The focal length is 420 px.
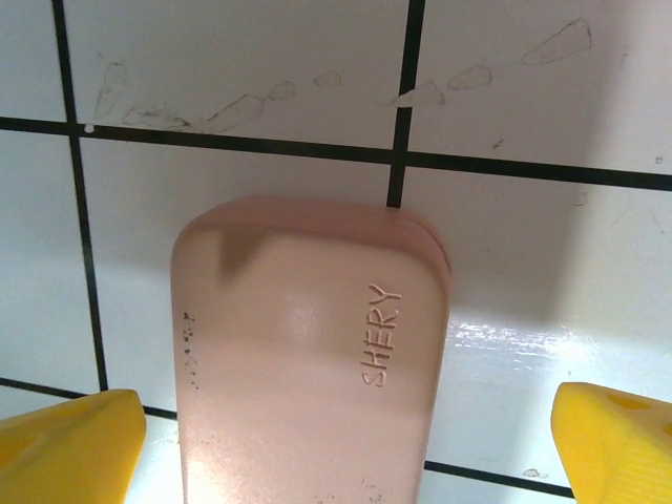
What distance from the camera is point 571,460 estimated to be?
8.7 cm

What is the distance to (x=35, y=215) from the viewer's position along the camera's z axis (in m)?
0.14

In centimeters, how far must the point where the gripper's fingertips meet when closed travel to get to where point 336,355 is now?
1.4

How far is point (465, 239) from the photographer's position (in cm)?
11.5

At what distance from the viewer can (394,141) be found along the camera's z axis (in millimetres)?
111

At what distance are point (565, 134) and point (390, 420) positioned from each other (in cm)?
8.4

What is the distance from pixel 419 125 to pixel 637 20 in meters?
0.05

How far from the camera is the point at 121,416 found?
0.283ft

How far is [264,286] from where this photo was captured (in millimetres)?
100

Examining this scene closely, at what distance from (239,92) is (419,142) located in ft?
0.17

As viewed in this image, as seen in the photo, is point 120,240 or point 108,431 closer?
point 108,431

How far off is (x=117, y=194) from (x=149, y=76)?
0.04 metres

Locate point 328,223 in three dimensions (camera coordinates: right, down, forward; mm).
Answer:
(-2, -8, 100)

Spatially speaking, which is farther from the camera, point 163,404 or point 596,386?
point 163,404

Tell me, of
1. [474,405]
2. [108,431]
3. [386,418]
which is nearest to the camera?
[108,431]

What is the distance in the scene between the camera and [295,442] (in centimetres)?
11.1

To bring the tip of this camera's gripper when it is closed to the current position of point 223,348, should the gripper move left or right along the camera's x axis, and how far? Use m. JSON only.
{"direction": "left", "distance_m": 0.031}

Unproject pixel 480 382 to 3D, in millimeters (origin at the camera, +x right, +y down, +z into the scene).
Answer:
(44, 39, 127)

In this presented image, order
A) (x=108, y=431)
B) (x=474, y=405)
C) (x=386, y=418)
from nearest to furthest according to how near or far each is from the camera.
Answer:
(x=108, y=431), (x=386, y=418), (x=474, y=405)

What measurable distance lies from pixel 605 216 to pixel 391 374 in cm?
6.9

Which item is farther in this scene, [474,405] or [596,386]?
[474,405]

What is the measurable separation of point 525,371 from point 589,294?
0.03 m

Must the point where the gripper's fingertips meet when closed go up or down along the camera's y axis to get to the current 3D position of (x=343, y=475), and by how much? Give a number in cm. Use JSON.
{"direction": "down", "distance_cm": 2.5}

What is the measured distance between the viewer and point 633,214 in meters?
0.10

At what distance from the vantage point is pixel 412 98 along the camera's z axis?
0.350 feet

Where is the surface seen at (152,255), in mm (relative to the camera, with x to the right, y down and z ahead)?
(-59, 0, 134)

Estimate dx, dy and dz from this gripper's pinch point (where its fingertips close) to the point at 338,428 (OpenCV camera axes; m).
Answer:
(-0.001, 0.010, 0.015)
